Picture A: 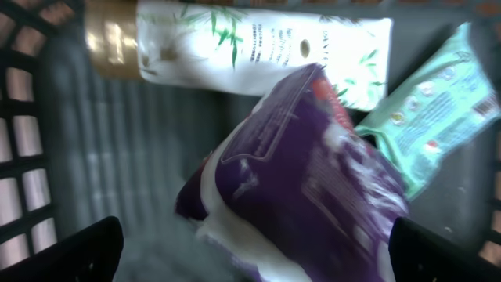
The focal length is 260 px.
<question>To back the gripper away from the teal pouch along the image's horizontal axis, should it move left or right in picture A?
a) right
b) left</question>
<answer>b)</answer>
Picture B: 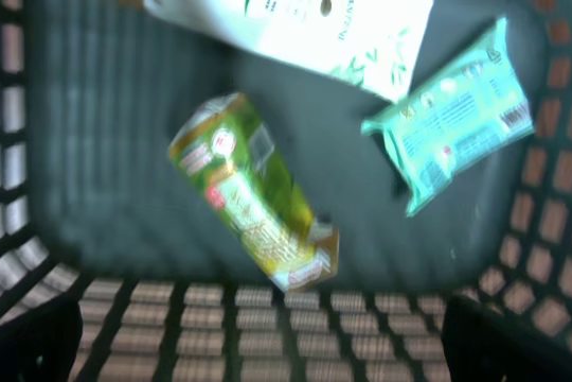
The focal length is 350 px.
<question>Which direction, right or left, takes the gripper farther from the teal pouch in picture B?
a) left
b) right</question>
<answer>a)</answer>
